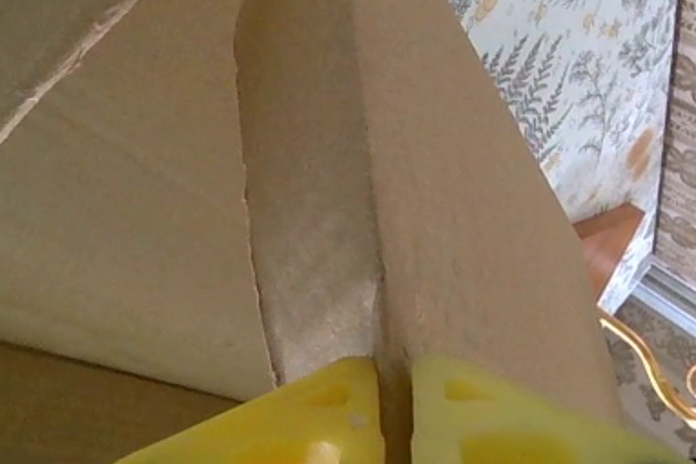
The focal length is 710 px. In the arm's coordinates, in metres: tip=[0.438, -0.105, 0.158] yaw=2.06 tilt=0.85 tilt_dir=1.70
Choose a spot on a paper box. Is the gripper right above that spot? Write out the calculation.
Paper box: at (201, 150)
Going straight down, the gripper lands at: (343, 342)
Gap right in the picture ≈ 0.037 m (as if seen from straight overhead; perspective puts the point's pixel left of the landing spot)
Gap up in the picture ≈ -0.052 m (as if seen from straight overhead; perspective puts the point's pixel above the landing spot)
Picture right, in the arm's axes = (cos(yaw), sin(yaw)) = (cos(2.06), sin(2.06)) = (-0.470, 0.883)
Picture up, in the arm's axes = (-sin(yaw), cos(yaw)) = (-0.883, -0.470)
Move = gap right × picture right + gap up × picture up = 0.037 × (-0.470, 0.883) + (-0.052) × (-0.883, -0.470) = (0.029, 0.057) m
New position = tip + move = (0.438, -0.105) + (0.029, 0.057) = (0.467, -0.048) m
Distance to move = √(0.029² + 0.057²) = 0.064 m
Lined up (within 0.02 m)? 0.064 ≥ 0.02, so no
